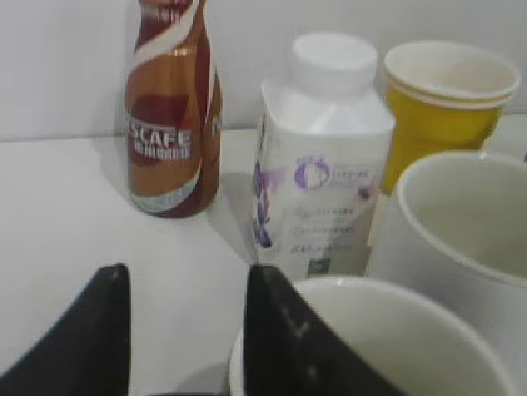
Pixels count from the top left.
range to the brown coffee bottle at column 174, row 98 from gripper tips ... 21.7 cm
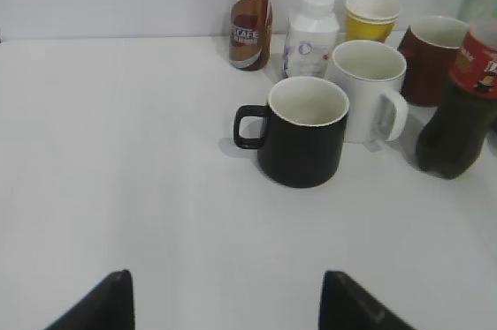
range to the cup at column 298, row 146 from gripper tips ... 31.5 cm
